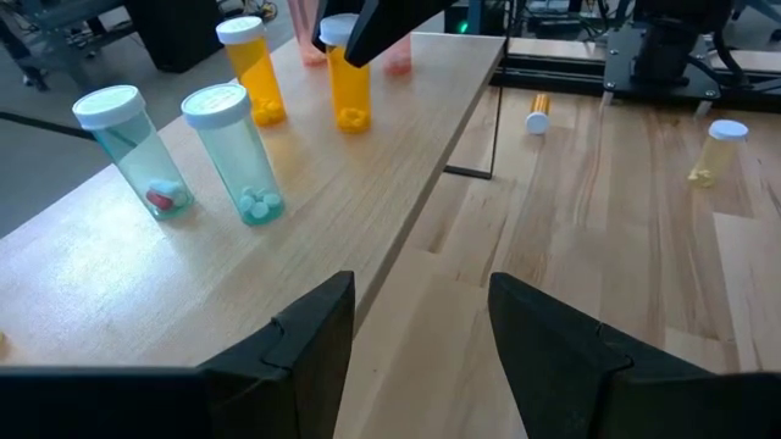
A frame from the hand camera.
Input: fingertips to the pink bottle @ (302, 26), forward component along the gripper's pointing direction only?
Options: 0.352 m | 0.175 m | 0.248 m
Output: 0.248 m
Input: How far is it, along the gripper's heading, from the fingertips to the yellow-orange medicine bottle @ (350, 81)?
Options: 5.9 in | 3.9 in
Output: 5.9 in
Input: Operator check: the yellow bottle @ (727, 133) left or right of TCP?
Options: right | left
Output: right
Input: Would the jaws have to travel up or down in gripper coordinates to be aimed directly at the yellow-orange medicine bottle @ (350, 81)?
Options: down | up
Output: up
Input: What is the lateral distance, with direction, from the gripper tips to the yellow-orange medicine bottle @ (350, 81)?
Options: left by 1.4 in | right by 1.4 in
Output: left by 1.4 in
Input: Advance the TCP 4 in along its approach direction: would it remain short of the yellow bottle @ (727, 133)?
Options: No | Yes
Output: Yes
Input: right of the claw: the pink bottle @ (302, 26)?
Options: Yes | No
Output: No
